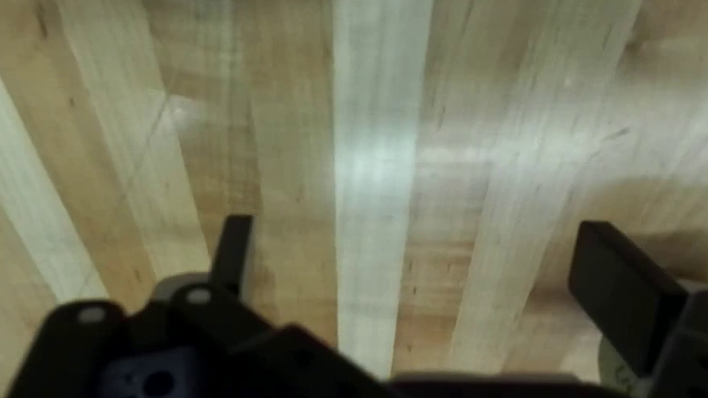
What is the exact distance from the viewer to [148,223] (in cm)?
21.9

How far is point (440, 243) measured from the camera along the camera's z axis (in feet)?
0.737

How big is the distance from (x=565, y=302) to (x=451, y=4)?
14.9cm

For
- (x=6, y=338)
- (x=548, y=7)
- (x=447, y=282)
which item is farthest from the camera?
(x=6, y=338)

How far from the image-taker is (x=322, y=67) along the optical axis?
16.8cm

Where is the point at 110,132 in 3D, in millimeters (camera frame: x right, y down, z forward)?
(-80, -22, 187)

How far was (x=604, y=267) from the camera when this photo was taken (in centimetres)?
15.0

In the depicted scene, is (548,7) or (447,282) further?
(447,282)

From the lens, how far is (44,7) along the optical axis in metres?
0.155

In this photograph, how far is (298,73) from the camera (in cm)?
17.0

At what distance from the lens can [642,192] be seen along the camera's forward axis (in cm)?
20.6

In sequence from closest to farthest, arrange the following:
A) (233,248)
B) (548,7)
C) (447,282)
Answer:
(233,248) → (548,7) → (447,282)

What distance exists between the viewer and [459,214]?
0.213 m

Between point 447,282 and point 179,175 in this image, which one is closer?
point 179,175

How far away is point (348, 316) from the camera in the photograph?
0.856 ft

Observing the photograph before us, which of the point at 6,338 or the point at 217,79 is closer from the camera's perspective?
the point at 217,79

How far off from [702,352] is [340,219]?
133mm

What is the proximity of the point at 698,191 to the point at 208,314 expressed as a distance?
0.576 ft

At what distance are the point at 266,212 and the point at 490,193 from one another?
3.13 inches

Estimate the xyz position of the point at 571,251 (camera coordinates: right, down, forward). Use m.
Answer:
(0.081, 0.019, 0.228)

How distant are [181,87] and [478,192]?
0.104m

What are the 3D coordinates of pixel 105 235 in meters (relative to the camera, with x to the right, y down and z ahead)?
(-0.098, 0.014, 0.224)

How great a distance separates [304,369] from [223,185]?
0.126 m
